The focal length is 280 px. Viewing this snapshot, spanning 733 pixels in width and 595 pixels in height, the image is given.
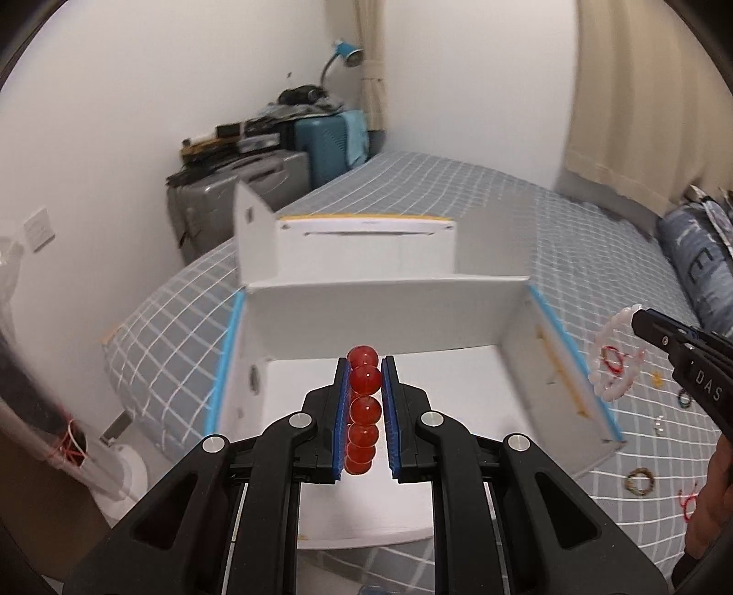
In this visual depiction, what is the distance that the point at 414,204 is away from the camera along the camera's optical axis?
2.718 ft

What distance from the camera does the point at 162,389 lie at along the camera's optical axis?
29.6 cm

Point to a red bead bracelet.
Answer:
[363,412]

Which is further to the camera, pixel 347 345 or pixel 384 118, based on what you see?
pixel 384 118

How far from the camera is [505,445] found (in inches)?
2.44

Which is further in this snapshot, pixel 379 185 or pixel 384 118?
pixel 384 118

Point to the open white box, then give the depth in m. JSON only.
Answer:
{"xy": [367, 311], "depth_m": 0.310}

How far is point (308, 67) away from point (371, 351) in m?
1.355

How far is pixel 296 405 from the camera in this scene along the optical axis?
0.303 m

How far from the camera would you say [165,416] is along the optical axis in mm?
274

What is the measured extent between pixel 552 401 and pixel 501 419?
6.8 cm

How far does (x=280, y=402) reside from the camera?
30.4cm

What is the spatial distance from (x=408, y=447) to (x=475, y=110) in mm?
1315

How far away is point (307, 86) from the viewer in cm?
84.6

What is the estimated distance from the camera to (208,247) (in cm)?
68.9

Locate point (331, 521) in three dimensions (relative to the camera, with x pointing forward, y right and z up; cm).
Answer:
(20.7, -3.2, -21.1)

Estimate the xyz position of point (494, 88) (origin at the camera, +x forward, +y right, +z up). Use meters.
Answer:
(0.841, 0.548, 0.895)

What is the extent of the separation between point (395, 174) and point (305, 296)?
0.882 meters

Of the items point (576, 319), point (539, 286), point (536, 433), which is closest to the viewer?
point (536, 433)
